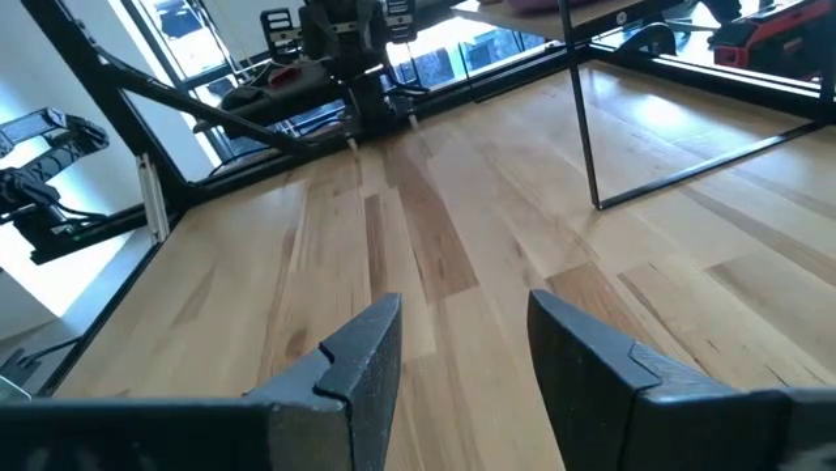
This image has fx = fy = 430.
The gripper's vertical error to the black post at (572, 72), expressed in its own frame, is 59 mm up.
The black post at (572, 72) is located 253 mm from the end effector's fingertips.
